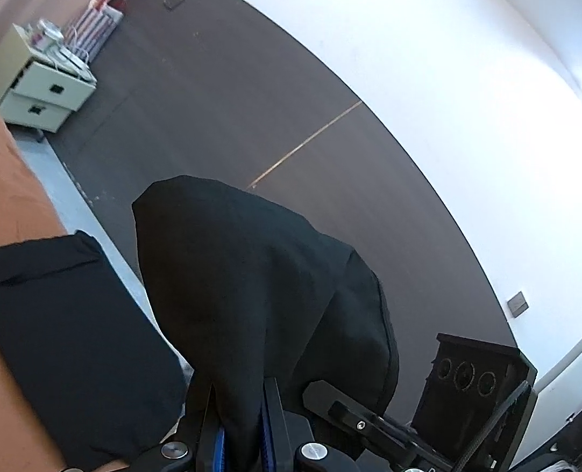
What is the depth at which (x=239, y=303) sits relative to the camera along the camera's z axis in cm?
10.0

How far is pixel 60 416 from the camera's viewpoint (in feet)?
0.713

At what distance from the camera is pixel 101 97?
1.178 m

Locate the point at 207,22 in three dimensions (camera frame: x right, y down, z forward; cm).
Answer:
(-28.9, -89.5, 112.6)

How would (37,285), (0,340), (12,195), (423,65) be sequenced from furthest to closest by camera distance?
(423,65) → (12,195) → (37,285) → (0,340)

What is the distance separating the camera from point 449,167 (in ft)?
3.474

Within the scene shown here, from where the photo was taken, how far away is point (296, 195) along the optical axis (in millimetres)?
1125

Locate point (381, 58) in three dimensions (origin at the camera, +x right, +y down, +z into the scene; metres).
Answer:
(0.348, -0.663, 1.070)

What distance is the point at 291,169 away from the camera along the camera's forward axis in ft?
3.685

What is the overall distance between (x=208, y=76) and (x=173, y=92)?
0.489ft

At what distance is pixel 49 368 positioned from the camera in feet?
0.780

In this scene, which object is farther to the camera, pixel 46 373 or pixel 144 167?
pixel 144 167

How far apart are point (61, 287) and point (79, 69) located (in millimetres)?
1227

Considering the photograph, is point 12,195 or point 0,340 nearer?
point 0,340

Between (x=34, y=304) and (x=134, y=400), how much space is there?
160 millimetres

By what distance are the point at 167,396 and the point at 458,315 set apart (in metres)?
1.051

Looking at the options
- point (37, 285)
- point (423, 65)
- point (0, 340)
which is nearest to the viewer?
point (0, 340)

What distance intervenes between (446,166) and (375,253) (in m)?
0.410

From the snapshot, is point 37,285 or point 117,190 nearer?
point 37,285

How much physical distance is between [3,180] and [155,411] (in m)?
0.406

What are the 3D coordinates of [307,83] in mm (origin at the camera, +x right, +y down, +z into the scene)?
(75, -551, 1102)

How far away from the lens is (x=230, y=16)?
3.666ft

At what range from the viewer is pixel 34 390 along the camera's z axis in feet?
0.693
